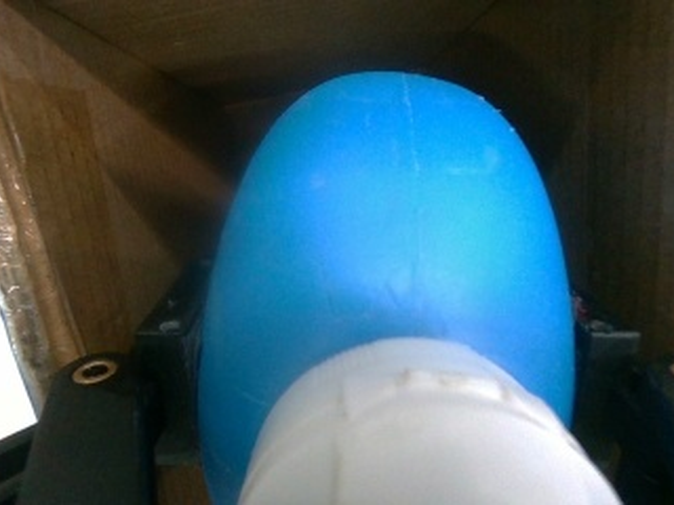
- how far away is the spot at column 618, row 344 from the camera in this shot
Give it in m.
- It's roughly 0.074 metres from the lens.
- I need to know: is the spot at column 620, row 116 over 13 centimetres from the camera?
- No.
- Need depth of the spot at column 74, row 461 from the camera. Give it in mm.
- It's 52 millimetres away.
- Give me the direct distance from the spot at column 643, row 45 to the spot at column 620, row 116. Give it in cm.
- Somewhere around 1.3 centimetres.
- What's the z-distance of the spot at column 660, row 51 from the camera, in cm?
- About 7.5 centimetres.
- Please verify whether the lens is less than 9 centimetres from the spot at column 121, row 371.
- Yes.
